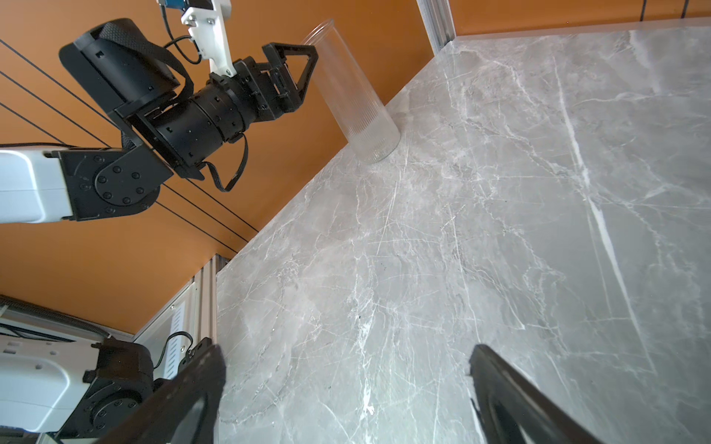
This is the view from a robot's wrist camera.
Taking depth into account, what's the distance between the spot at pixel (478, 221) and the spot at pixel (108, 300)?

74.5cm

What depth would a depth sensor at the camera report for the spot at pixel (52, 130)?

39.5cm

distance camera the spot at pixel (127, 315)

57.9cm

